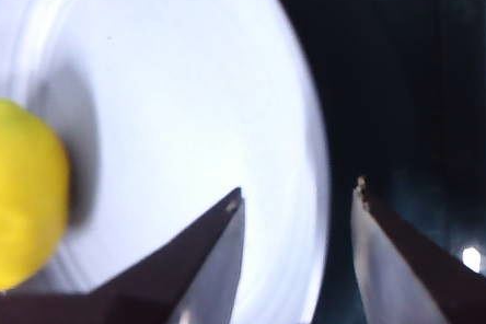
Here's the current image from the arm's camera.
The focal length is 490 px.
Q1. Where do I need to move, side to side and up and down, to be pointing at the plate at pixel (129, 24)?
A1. Left 6.7 centimetres; up 3.2 centimetres

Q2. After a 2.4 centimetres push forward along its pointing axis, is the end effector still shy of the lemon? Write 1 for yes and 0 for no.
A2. 1

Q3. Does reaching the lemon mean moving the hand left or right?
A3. Left

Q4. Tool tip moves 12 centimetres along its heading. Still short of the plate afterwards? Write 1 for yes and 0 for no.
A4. 0

